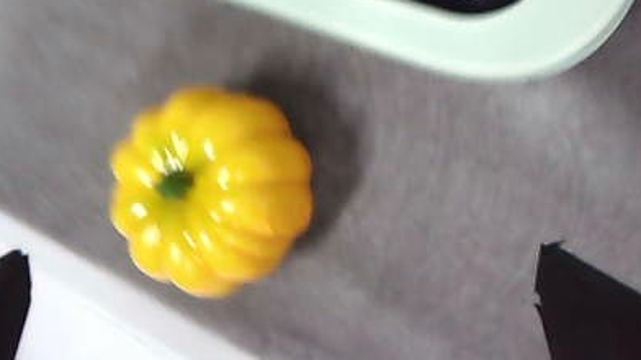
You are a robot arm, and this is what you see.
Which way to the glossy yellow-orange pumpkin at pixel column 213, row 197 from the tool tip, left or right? Left
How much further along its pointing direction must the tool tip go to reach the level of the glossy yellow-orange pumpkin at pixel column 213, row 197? 0.141 meters
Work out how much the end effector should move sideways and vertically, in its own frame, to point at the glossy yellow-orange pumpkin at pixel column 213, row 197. Left: 0.027 meters / down: 0.064 meters
